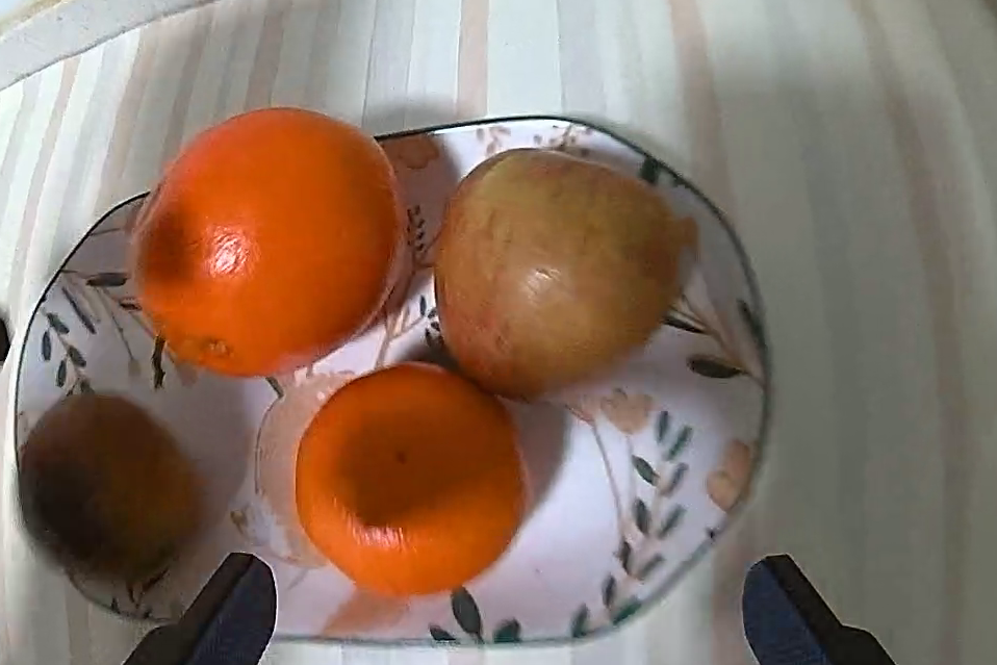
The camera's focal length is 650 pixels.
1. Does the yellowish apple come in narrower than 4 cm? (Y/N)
N
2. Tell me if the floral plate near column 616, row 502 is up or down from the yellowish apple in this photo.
down
